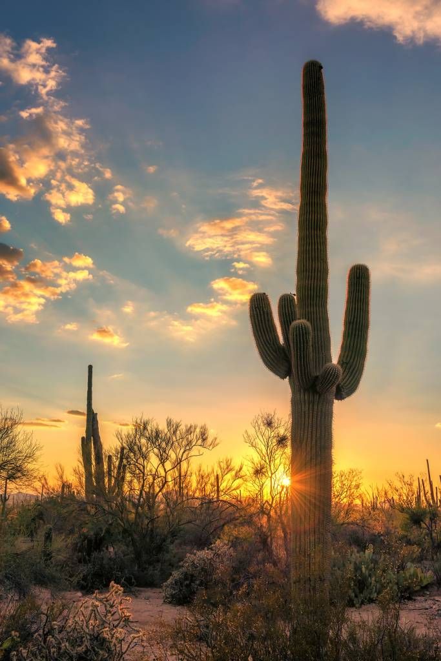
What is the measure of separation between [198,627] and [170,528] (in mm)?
12684

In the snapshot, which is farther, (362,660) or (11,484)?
(11,484)

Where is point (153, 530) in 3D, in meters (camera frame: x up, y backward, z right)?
(-6.27, -19.38, -2.09)

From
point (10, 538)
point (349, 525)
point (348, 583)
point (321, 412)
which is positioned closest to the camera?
point (348, 583)

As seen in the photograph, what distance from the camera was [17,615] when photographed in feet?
29.4

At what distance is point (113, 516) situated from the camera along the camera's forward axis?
64.3ft

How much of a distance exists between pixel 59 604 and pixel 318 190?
28.8 feet

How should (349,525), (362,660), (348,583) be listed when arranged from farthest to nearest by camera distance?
(349,525) → (348,583) → (362,660)

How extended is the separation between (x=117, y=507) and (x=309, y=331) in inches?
452

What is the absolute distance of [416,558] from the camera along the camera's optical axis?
17.9m

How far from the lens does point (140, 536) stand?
62.3 feet

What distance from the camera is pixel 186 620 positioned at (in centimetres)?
741

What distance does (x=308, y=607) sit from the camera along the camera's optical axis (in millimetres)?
6746

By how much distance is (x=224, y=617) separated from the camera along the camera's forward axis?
22.5 ft

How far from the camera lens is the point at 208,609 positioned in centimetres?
735

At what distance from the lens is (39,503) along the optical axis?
72.3 feet

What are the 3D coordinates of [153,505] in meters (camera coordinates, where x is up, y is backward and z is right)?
(-5.64, -19.95, -2.17)

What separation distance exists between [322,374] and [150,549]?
422 inches

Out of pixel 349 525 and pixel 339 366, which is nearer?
pixel 339 366

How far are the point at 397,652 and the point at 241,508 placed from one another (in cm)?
1494

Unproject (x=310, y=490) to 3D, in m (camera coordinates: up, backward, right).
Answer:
(-2.84, -10.99, 1.60)

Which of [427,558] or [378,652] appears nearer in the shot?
[378,652]

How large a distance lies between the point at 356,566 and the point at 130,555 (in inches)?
292
